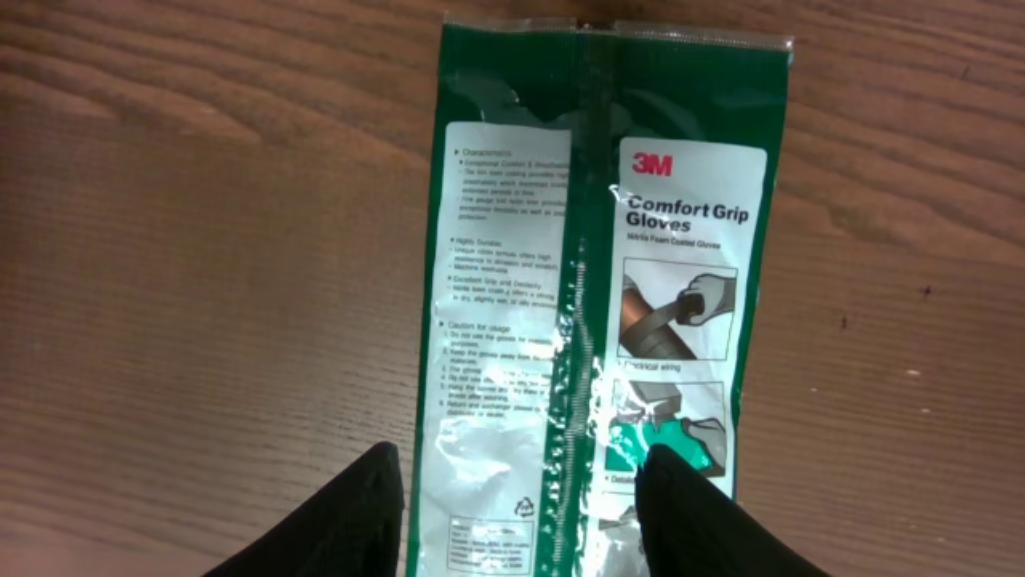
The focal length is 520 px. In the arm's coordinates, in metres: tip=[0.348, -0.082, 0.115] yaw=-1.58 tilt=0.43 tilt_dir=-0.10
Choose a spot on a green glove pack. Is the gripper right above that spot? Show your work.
Green glove pack: at (601, 241)
Where the gripper would land: (502, 366)
Error right in the picture ≈ 0.038 m
Error up in the picture ≈ 0.049 m
Picture right, in the arm's axes = (cos(yaw), sin(yaw)) = (cos(-1.58), sin(-1.58)) = (-0.009, -1.000)
Picture up, in the arm's axes = (-sin(yaw), cos(yaw)) = (1.000, -0.009)
Move = error right × picture right + error up × picture up = 0.038 × (-0.009, -1.000) + 0.049 × (1.000, -0.009) = (0.049, -0.038) m
Target = tip + move = (0.348, -0.082) + (0.049, -0.038) = (0.397, -0.120) m
Distance to move = √(0.049² + (-0.038)²) = 0.062 m
Lined up (within 0.02 m)? 0.062 ≥ 0.02, so no
